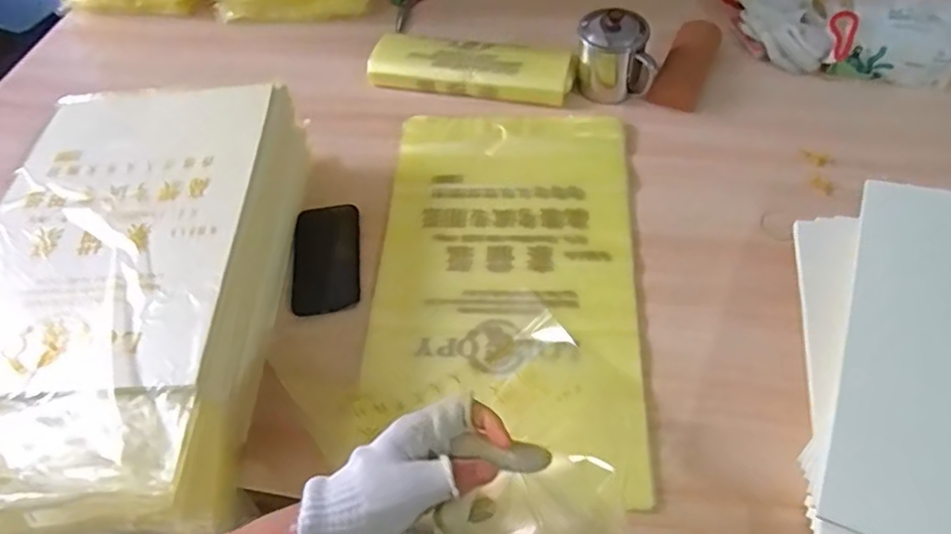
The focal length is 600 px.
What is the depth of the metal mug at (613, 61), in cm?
83.5
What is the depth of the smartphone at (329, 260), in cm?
72.0
